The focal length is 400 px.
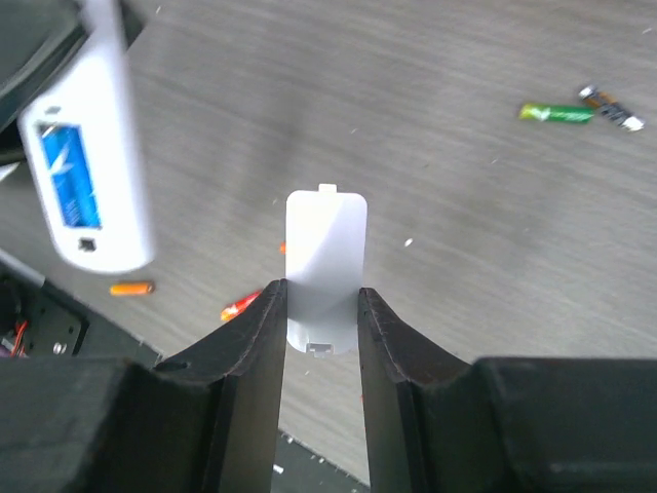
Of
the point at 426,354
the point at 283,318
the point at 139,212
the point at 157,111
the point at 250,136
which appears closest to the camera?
the point at 426,354

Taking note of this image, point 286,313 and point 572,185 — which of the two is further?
point 572,185

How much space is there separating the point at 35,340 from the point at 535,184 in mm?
480

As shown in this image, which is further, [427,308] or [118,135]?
[427,308]

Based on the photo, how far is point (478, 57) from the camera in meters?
0.283

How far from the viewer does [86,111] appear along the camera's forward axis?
14.8 cm

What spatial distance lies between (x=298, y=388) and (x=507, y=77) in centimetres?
28.5

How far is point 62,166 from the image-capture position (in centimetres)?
15.7

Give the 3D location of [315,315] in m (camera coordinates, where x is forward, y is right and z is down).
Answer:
(0.146, -0.005, 0.025)

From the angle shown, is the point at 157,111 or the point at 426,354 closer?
the point at 426,354

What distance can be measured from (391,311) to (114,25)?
0.141 meters

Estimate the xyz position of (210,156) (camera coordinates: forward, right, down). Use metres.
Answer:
(0.348, -0.103, -0.077)

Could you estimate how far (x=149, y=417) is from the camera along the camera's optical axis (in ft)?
0.126

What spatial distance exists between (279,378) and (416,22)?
0.284m

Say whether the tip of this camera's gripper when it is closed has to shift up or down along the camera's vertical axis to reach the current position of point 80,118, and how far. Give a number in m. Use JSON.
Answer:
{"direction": "up", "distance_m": 0.066}

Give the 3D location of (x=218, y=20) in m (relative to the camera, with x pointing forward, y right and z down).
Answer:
(0.340, -0.096, -0.193)

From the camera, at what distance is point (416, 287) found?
302 mm

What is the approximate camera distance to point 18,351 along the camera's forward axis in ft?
1.340

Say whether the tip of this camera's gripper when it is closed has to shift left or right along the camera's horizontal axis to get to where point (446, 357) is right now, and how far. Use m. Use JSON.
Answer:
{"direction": "right", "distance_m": 0.026}

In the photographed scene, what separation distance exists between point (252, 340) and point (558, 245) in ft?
0.831

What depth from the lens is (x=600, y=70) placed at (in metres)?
0.262

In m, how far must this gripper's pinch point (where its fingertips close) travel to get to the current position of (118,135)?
0.100

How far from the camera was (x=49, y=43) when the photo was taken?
5.04 inches

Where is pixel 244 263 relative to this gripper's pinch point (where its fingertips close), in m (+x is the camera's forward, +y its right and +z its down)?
(0.193, -0.070, -0.003)

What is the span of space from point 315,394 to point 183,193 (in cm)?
20.8

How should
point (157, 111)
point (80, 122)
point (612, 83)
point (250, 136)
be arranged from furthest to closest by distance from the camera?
point (157, 111)
point (250, 136)
point (612, 83)
point (80, 122)

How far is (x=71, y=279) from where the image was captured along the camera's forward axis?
1.304ft
